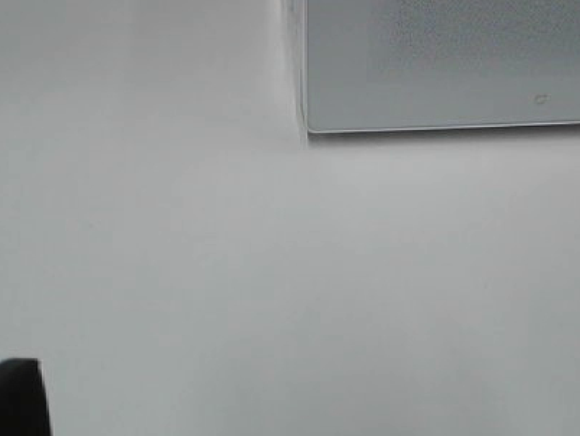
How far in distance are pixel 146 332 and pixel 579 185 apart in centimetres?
31.2

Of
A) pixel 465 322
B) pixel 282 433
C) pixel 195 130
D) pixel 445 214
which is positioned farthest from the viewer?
pixel 195 130

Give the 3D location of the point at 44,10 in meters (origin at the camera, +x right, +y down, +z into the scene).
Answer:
(-0.218, -0.185, 0.660)

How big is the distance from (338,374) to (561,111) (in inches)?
10.42

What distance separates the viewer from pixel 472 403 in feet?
1.27

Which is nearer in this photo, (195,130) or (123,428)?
(123,428)

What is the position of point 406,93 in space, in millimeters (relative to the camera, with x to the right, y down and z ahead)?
(81, -87, 494)

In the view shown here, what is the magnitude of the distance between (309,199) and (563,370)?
0.20 m

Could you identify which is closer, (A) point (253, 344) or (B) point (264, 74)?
(A) point (253, 344)

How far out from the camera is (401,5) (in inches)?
17.45

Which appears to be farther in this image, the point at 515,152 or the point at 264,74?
the point at 264,74

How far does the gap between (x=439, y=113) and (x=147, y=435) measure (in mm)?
293

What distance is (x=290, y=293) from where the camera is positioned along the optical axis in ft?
1.45

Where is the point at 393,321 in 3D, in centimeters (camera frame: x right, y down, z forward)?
(6.2, 6.2, 42.5)

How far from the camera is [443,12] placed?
1.471 ft

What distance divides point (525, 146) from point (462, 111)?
59 millimetres

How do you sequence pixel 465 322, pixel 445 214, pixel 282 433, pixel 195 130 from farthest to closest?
pixel 195 130 → pixel 445 214 → pixel 465 322 → pixel 282 433

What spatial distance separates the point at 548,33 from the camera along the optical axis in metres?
0.46

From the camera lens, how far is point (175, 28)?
2.097ft

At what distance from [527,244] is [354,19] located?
18.4cm

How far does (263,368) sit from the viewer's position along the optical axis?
0.41 metres

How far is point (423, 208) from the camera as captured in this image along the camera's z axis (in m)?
0.48

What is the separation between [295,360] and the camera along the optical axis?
410mm
